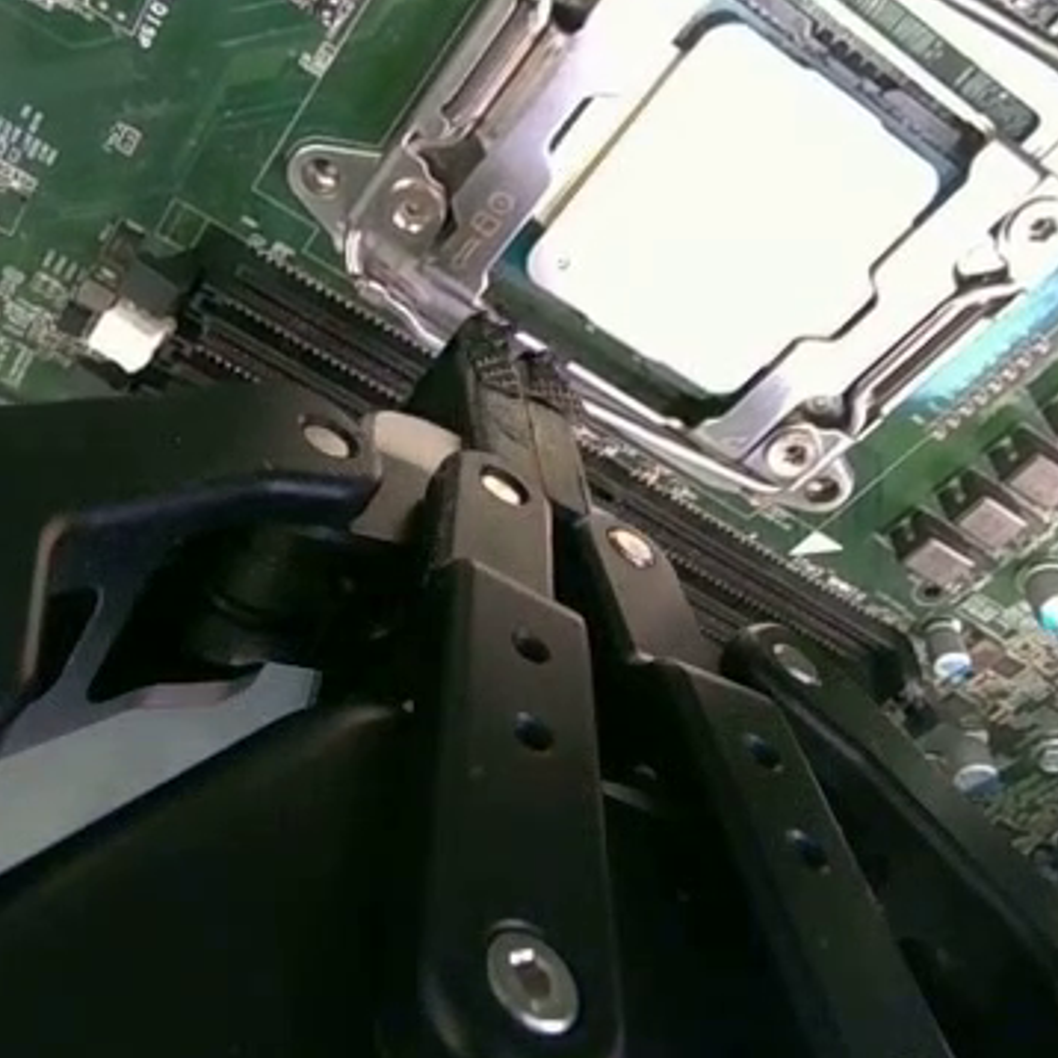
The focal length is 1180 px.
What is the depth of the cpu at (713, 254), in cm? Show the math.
Physical size ≈ 4.3 cm
Opposite edges: (638, 351), (841, 90)
Apparent size = √((841 − 638)² + (351 − 90)²) = 331 px
Distance = focal length × physical size / apparent size = 1180 × 4.3 / 331 = 15.3 cm
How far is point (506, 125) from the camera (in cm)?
15.0
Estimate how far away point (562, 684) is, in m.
0.090
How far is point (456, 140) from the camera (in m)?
0.153
